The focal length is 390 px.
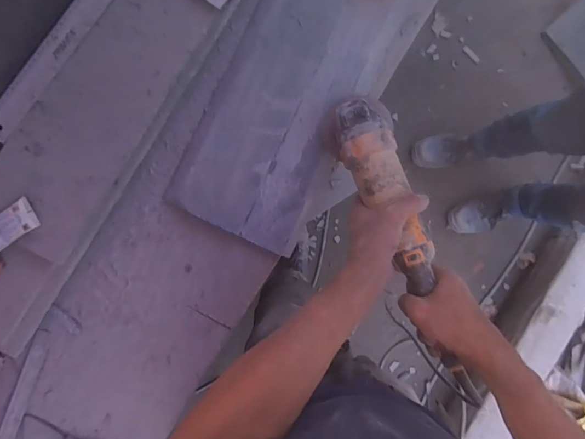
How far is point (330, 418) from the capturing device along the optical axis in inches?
15.06

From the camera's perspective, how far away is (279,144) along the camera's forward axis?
0.604 metres

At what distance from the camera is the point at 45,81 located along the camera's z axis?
532 mm

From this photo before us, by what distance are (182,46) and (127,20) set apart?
0.251 feet

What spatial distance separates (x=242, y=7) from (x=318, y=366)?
545 mm

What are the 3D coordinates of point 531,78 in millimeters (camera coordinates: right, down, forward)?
(862, -512, 1373)

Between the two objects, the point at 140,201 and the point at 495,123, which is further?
the point at 495,123

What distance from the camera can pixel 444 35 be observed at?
1386 millimetres

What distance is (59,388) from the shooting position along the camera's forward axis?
643mm

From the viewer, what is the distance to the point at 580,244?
46.47 inches

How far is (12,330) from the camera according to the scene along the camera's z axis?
60.4 cm

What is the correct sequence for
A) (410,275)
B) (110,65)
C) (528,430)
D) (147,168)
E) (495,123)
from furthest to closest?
(495,123) > (147,168) > (110,65) > (410,275) > (528,430)

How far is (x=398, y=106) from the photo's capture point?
1389 mm

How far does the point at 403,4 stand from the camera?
59.7cm

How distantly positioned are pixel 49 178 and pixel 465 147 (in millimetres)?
1205

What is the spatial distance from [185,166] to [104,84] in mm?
155

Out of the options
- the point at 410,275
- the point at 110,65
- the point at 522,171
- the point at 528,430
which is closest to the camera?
the point at 528,430

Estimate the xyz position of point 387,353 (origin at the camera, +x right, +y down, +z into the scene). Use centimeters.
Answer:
(32.7, 45.5, 136.2)

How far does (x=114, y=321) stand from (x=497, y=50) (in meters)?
1.496

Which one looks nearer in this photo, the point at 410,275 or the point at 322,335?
the point at 322,335

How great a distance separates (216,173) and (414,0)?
415mm

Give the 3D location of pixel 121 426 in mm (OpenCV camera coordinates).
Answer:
(-266, 321, 637)

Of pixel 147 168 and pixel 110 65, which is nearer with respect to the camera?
pixel 110 65
